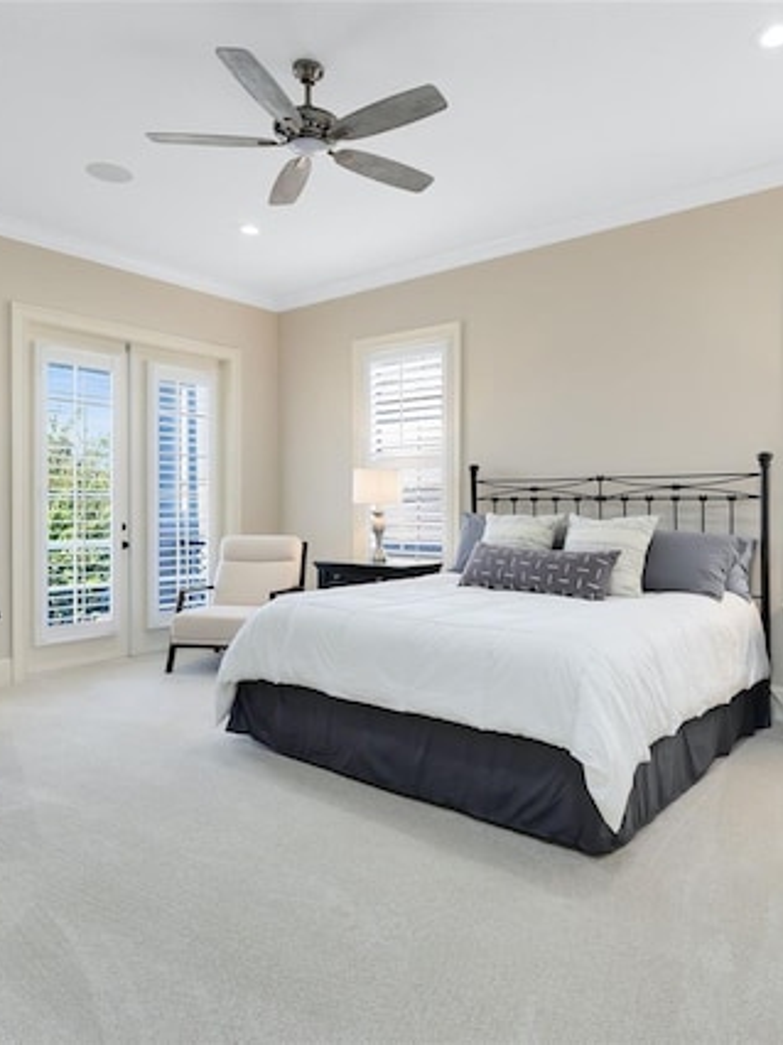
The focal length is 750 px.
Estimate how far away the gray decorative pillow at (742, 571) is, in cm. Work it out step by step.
Endpoints: (745, 537), (739, 596)
Actual size ≈ 30.6 cm
Apparent size = √((745 − 739)² + (596 − 537)²) = 59 px
Distance = focal length × actual size ÷ apparent size = 750 × 30.6 ÷ 59 = 389.0 cm
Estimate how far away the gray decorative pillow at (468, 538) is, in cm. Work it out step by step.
Endpoints: (473, 511), (461, 573)
Actual size ≈ 38.6 cm
Apparent size = √((473 − 461)² + (573 − 511)²) = 63 px
Distance = focal length × actual size ÷ apparent size = 750 × 38.6 ÷ 63 = 459.5 cm
